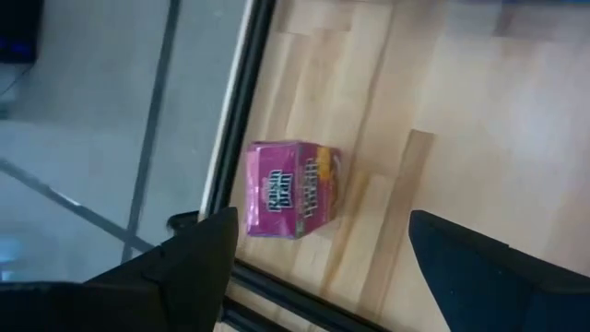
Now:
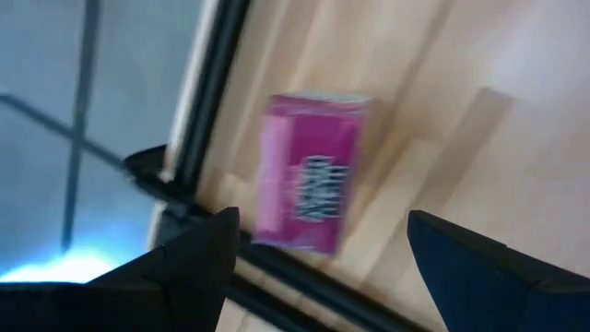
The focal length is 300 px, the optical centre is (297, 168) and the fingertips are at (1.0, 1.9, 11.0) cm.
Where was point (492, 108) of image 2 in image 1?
[421, 143]
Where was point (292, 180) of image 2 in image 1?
[263, 187]
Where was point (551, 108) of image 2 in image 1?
[462, 138]
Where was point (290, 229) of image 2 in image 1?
[264, 220]
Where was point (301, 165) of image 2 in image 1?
[268, 177]
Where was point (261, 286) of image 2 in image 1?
[274, 319]
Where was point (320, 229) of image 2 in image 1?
[282, 217]
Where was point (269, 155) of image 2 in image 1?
[249, 175]
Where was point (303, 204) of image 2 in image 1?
[271, 201]
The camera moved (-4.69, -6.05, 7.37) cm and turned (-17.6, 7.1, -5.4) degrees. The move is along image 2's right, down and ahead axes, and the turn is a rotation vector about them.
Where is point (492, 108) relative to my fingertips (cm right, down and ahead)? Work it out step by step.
In image 1: (421, 143)
Lens distortion: small
Corrected for the turn = (421, 143) rotated by (17.6, -7.1, 5.4) degrees = (392, 59)
Shift in x = 392 - 492 = -100 px
Pixels from centre = 392 - 297 = 95 px
Depth = (focal length * move right - pixels from centre * move ahead) / shift = (300 * (-4.69) - 95 * 7.37) / (-100) = (-1407 - 700.15) / (-100) = -2107.15 / (-100) = 21.1 cm
Right of the camera ~ 13.9 cm
Down from the camera ~ -4.3 cm
From the fingertips = (right, down, depth) - fingertips = (13.9, -4.3, 21.1) - (1.0, 1.9, 11.0) = (12.9, -6.2, 10.1) cm
Between the fingers? no
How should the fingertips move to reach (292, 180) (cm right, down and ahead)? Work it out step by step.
In image 1: (263, 187)
Lens distortion: small
Corrected for the turn = (263, 187) rotated by (17.6, -7.1, 5.4) degrees = (226, 87)
Shift in y = 87 - 180 = -93 px
Pixels from centre = 87 - 168 = -81 px
Depth = (focal length * move down - pixels from centre * move ahead) / shift = (300 * (-6.05) - (-81) * 7.37) / (-93) = (-1815 - (-596.97)) / (-93) = -1218.03 / (-93) = 13.1 cm
Right of the camera = (x - centre x) * depth / focal length = (292 - 297) * 13.1 / 300 = -0.2 cm
Down from the camera = (y - centre y) * depth / focal length = (180 - 168) * 13.1 / 300 = 0.5 cm
From the fingertips = (right, down, depth) - fingertips = (-0.2, 0.5, 13.1) - (1.0, 1.9, 11.0) = (-1.2, -1.4, 2.1) cm
Between the fingers? no
